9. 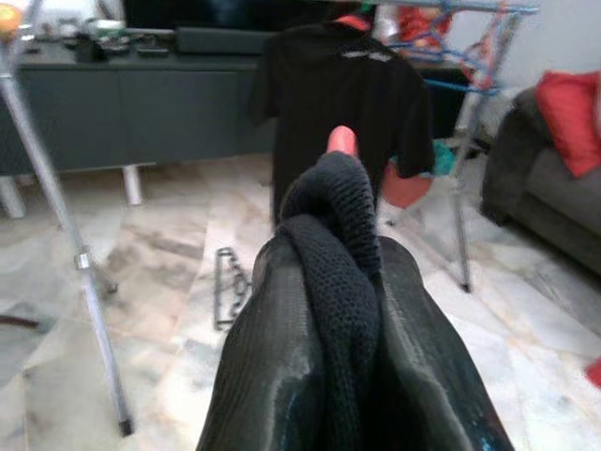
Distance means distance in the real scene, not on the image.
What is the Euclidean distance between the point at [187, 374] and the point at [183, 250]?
47.9 centimetres
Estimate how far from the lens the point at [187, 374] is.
91.9 centimetres
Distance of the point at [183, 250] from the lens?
128.7 centimetres
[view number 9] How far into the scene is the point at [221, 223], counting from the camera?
143.5 centimetres
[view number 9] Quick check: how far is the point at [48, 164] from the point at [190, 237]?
71.4 centimetres
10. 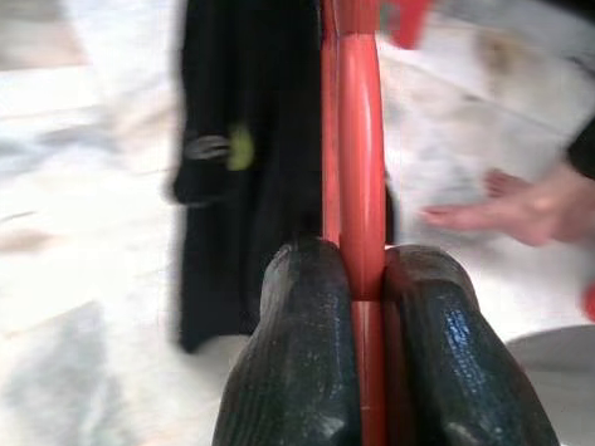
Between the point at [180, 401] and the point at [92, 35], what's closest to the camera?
the point at [180, 401]
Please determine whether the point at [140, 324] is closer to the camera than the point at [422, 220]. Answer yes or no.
yes
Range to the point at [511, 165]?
114.1 centimetres
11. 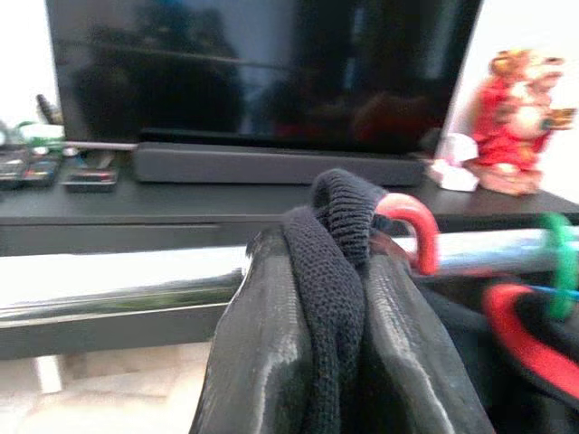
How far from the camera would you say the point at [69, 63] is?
74.8 centimetres
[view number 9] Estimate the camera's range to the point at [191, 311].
107.8 centimetres
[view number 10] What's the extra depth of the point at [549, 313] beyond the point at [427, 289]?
88.3 centimetres
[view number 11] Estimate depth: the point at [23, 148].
85.4 centimetres
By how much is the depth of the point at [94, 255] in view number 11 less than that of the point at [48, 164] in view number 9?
55.1 centimetres
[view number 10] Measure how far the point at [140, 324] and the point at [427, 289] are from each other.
83.1 centimetres
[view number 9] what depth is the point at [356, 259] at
7.1 centimetres
